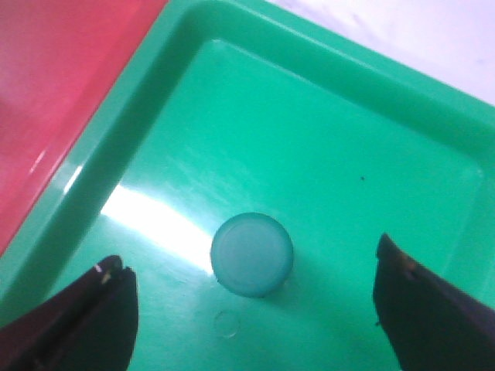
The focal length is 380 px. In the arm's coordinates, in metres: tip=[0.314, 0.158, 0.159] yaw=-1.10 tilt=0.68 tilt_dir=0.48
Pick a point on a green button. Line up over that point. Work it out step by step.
Green button: pixel (251, 253)
Going straight down, the gripper lands at: (255, 288)
Gap right in the picture: about -0.001 m
Gap up in the picture: about 0.015 m
Picture right, in the arm's axes = (cos(yaw), sin(yaw)) = (cos(-1.10), sin(-1.10)) = (0.454, -0.891)
Picture up, in the arm's axes = (-sin(yaw), cos(yaw)) = (0.891, 0.454)
Move = gap right * picture right + gap up * picture up = -0.001 * (0.454, -0.891) + 0.015 * (0.891, 0.454) = (0.013, 0.008) m
Target = tip + move = (0.314, 0.158) + (0.013, 0.008) = (0.327, 0.166) m
Length of the move = sqrt(0.013^2 + 0.008^2) = 0.015 m
Lined up to begin with (within 0.02 m)? 0.015 < 0.02, so yes
